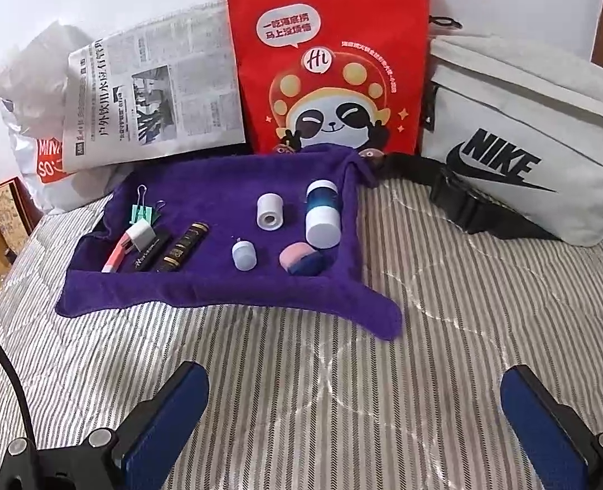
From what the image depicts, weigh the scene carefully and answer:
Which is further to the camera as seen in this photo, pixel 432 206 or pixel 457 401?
pixel 432 206

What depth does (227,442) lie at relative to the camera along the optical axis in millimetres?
231

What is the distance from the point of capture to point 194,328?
1.025 ft

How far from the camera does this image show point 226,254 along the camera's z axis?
0.37 meters

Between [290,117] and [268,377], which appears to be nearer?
[268,377]

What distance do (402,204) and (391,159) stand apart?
6.9 cm

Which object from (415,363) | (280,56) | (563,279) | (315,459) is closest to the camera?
(315,459)

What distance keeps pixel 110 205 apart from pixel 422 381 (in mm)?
435

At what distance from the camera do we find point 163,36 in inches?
14.19

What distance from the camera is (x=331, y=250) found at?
0.35 meters

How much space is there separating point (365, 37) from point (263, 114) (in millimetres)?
160

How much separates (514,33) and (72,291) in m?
0.70

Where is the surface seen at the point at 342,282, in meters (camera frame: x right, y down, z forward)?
(0.033, 0.031, 0.280)

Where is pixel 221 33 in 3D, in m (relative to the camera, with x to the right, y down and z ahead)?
(-0.107, -0.257, 0.356)

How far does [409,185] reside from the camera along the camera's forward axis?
42.3cm

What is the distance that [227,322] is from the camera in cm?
31.2

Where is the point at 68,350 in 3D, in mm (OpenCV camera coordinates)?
(-270, 110, 312)

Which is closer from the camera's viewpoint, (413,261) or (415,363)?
(415,363)

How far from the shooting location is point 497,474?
178mm

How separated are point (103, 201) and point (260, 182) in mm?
287

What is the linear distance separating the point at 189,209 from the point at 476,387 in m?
0.39

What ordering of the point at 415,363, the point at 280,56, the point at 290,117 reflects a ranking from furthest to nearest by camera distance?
1. the point at 290,117
2. the point at 280,56
3. the point at 415,363

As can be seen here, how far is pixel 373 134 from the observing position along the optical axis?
1.389ft
